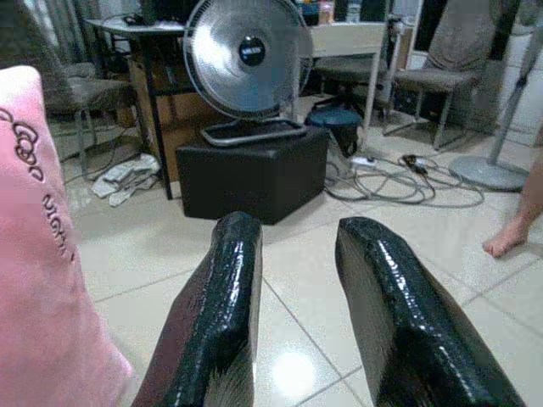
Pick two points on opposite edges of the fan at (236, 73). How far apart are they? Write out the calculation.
True size ≈ 41.8 cm
Endpoints: (188, 73), (309, 73)
Size in the image = 309 - 188 = 121 px
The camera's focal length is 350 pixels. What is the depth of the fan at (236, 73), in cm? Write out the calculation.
Distance from the camera = focal length × true size / size in the image = 350 × 41.8 / 121 = 120.9 cm
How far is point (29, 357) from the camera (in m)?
0.307
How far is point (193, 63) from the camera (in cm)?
115.2
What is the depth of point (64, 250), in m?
0.333
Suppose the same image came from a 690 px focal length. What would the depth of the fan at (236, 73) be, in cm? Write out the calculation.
Distance from the camera = focal length × true size / size in the image = 690 × 41.8 / 121 = 238.4 cm
